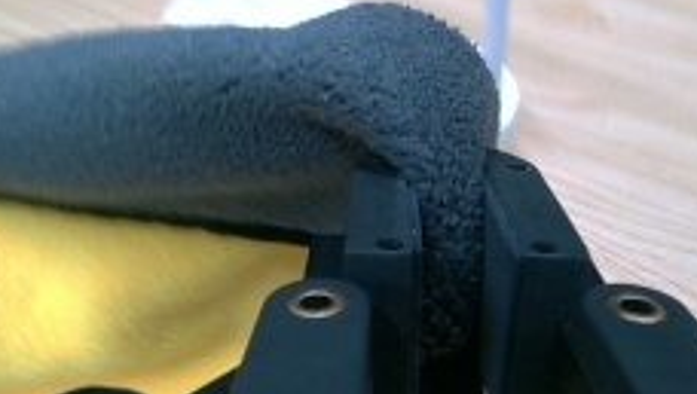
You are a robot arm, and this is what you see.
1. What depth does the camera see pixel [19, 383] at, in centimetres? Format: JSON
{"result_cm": 18.9}
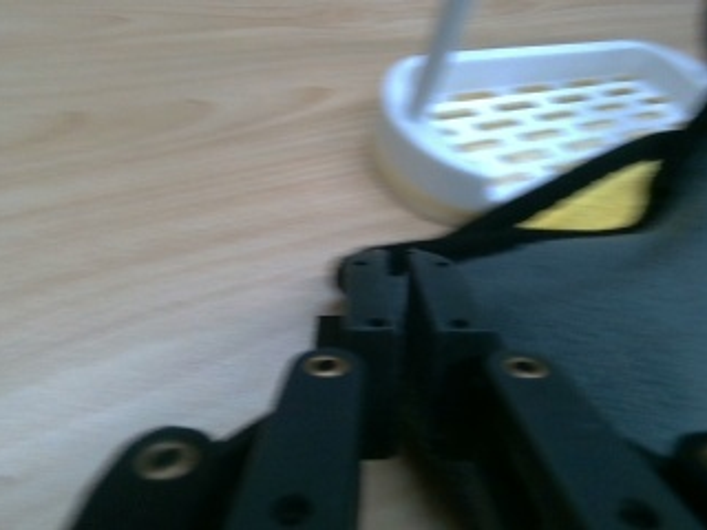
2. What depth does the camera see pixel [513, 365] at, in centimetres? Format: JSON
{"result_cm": 7.3}
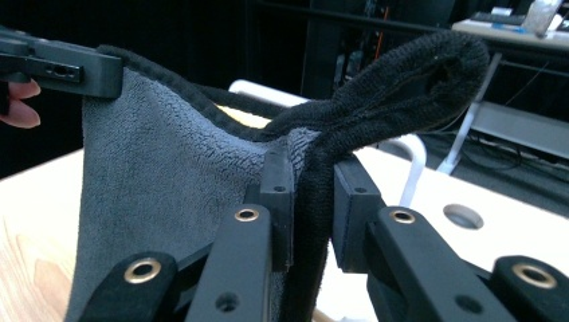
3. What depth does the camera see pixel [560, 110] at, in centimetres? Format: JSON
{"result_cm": 147.6}
